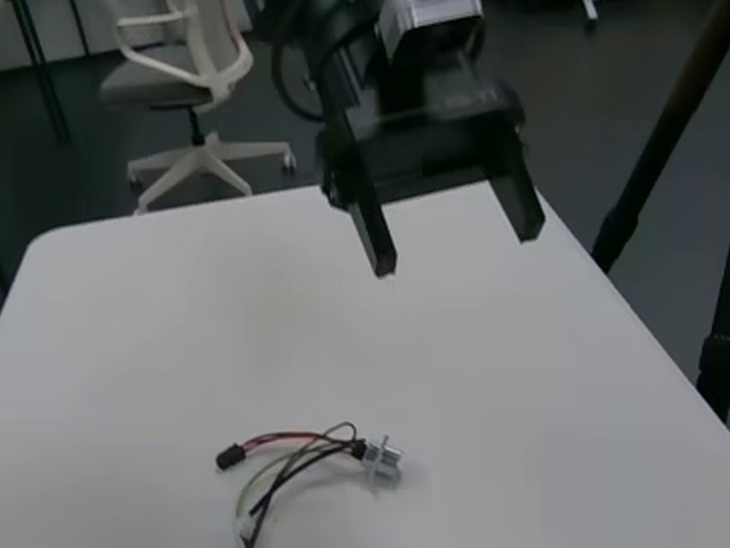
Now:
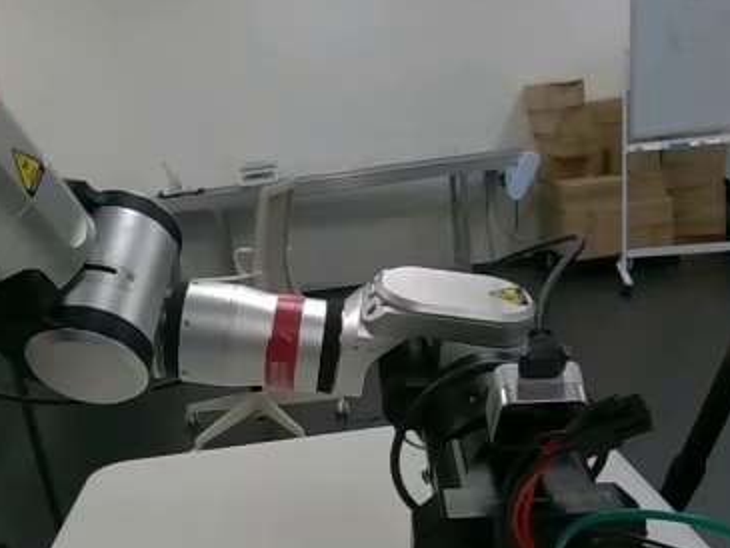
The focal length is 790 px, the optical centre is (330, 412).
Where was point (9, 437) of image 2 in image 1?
out of view
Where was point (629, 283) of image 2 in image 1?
[593, 16]
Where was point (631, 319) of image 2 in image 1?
[592, 58]
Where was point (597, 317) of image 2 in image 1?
[556, 56]
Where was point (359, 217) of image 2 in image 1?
out of view
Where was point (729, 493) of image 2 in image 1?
[669, 242]
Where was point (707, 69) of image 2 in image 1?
out of view
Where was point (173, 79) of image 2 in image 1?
out of view
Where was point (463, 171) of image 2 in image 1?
out of view
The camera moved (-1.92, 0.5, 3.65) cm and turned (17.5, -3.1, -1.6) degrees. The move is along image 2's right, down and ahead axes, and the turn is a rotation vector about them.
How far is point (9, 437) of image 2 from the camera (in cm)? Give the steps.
Same point in image 1: out of view, so can't triangulate
Depth ~ 330.5 cm
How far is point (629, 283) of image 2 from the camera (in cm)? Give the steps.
Same point in image 1: (593, 16)
Lens distortion: small
Without the rotation = (593, 16) rotated by (-17.5, 3.1, 1.6) degrees = (621, 288)
Disparity in x = 621 - 629 = -8 px, too small to triangulate
Depth ~ 432.3 cm
